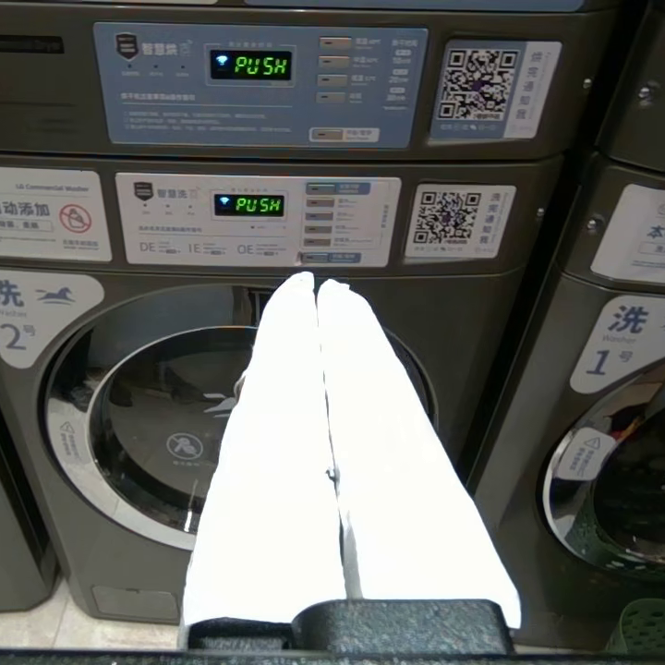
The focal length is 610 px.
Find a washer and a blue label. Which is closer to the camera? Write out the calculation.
Washer: pixel (659, 474), depth ≈ 84.7 cm
Blue label: pixel (179, 102), depth ≈ 54.1 cm
Compare the depths: 54.1 < 84.7
Answer: blue label
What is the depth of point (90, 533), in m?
1.00
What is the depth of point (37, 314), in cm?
70.8
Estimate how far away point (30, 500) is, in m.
1.08
